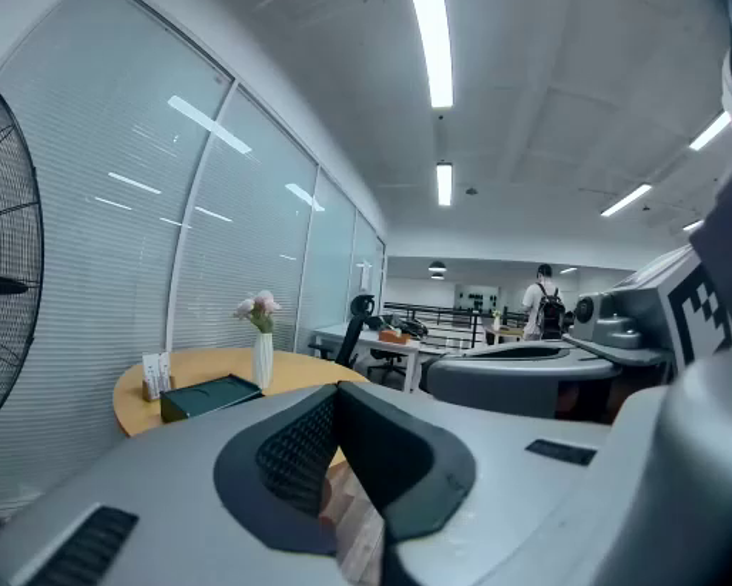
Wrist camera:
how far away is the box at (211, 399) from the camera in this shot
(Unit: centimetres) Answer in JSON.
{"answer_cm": 44}
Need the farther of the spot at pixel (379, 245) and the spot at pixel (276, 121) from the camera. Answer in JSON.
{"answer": "spot at pixel (379, 245)"}
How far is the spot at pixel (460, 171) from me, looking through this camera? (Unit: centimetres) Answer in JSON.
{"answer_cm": 357}
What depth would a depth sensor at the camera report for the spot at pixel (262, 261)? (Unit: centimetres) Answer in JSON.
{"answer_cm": 138}
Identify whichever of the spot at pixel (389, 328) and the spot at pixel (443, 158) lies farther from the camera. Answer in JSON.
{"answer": "spot at pixel (443, 158)"}
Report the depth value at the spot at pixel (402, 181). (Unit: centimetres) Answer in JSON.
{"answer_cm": 385}
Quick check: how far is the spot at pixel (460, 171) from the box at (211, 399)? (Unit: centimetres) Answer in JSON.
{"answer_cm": 459}
